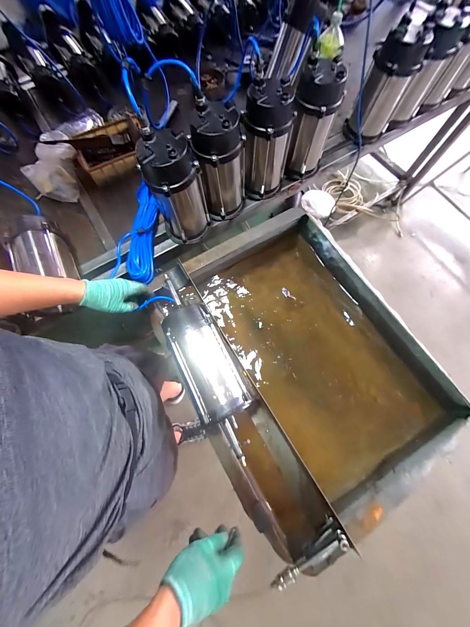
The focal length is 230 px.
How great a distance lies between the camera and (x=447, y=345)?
1.335m

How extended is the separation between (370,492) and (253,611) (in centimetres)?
181.4

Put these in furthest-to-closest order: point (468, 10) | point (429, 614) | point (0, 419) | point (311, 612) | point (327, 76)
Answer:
point (311, 612), point (429, 614), point (468, 10), point (327, 76), point (0, 419)

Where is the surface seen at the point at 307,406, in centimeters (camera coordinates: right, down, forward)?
(23.3, 30.1, 75.0)

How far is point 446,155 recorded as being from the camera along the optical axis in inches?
51.26

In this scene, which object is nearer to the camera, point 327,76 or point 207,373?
point 207,373

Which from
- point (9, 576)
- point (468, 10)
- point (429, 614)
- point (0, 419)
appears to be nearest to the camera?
point (9, 576)

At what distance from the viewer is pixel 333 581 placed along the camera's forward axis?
1.452 m

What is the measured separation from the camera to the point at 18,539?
17.0cm

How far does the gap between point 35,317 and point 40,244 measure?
18.5cm

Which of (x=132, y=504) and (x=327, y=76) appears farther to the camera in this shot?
(x=327, y=76)

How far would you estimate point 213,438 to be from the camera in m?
0.553

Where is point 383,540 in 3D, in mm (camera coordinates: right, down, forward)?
(939, 1434, 1467)

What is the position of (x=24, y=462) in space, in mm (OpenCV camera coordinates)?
(-182, 129, 201)

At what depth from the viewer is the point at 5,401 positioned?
0.204m

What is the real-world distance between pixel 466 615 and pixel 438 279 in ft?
5.701

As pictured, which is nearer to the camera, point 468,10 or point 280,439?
point 280,439

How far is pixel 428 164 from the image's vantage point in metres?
1.352

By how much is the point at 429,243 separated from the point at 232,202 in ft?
5.091

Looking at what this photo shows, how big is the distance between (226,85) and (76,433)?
1199 mm

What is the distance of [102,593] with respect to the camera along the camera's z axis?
1038 mm

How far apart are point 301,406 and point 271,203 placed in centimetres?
67.3

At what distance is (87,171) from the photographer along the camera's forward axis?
0.735 meters
